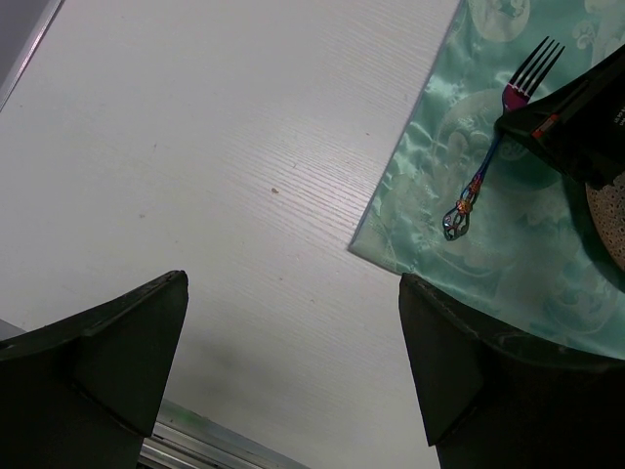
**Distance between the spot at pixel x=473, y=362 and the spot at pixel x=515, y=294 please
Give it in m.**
0.310 meters.

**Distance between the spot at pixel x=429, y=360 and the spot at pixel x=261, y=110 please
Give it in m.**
0.293 meters.

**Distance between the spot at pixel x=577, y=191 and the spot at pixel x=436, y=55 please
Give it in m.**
0.186 meters.

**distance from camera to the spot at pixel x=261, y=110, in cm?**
35.1 centimeters.

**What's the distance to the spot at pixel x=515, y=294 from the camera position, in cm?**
35.0 centimeters.

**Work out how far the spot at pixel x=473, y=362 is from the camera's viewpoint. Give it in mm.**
83 millimeters.

